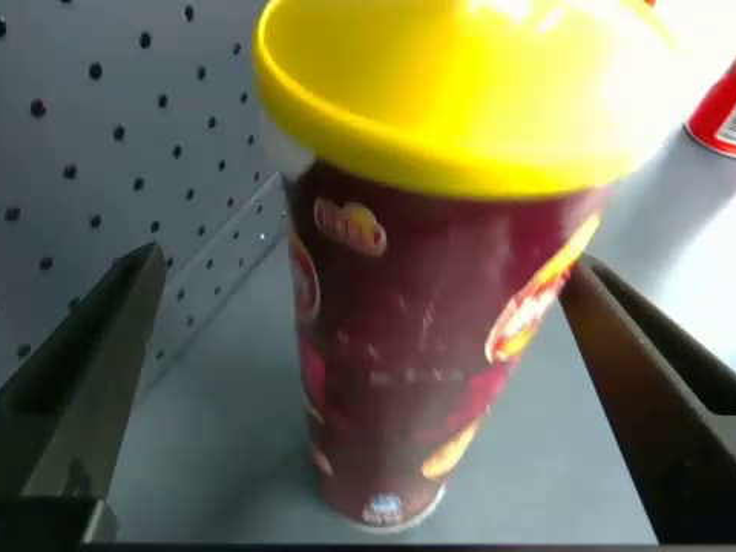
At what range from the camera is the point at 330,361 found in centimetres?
12.7

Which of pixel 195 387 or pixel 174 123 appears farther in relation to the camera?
pixel 195 387

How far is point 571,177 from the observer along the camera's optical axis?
0.08 metres

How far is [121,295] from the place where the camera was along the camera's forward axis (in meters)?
0.10

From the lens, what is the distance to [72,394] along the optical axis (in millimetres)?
76

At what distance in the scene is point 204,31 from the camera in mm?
205

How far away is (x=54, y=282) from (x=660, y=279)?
0.33 m

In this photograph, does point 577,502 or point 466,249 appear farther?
point 577,502

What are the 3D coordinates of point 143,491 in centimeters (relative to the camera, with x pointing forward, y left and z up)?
(23.2, 10.8, -10.4)

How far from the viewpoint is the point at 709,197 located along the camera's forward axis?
38.1cm

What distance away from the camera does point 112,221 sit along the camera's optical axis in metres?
0.20

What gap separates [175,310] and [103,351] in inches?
7.33

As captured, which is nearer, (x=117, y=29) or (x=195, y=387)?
(x=117, y=29)

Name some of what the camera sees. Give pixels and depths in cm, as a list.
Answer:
- maroon can (425, 321): 10.5 cm

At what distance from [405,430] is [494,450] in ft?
0.42

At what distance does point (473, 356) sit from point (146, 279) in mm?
76

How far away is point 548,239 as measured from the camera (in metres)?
0.09

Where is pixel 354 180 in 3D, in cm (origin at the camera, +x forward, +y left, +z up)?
(8.3, 0.2, 1.6)
